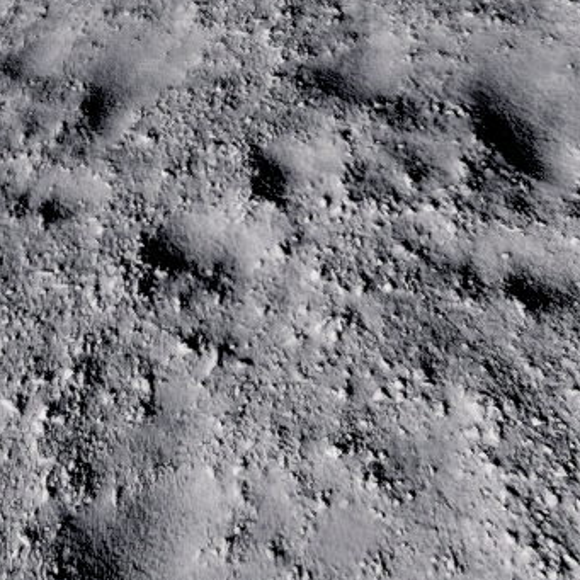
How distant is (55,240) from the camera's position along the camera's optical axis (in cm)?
491

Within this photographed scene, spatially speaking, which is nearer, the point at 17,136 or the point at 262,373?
the point at 262,373

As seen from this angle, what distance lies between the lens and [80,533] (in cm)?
357

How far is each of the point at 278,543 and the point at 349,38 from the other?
438cm

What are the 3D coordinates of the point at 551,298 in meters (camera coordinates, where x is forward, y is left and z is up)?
(3.29, -1.66, -0.04)

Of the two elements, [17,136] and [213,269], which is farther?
[17,136]

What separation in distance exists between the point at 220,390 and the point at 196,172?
2043 mm

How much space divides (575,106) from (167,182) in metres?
3.45

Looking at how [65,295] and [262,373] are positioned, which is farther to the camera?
[65,295]

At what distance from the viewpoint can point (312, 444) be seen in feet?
11.0

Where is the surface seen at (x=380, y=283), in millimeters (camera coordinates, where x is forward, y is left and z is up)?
(3732, -638, 64)

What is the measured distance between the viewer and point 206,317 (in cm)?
404

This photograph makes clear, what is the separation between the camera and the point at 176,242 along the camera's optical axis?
14.7 ft

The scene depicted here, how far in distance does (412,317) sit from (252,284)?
1209 millimetres

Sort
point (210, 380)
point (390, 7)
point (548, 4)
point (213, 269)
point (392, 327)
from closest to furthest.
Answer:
1. point (392, 327)
2. point (210, 380)
3. point (213, 269)
4. point (548, 4)
5. point (390, 7)

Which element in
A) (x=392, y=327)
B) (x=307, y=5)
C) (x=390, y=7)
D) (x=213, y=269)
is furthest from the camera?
(x=307, y=5)

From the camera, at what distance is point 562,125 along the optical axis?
387cm

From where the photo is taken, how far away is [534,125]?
13.0 ft

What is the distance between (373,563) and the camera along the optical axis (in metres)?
2.96

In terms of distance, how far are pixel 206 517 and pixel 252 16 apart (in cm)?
495

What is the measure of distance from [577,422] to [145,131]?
14.5ft

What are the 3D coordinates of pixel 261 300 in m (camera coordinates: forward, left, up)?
(3.97, 0.19, -0.05)

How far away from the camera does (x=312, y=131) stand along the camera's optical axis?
4.64 m
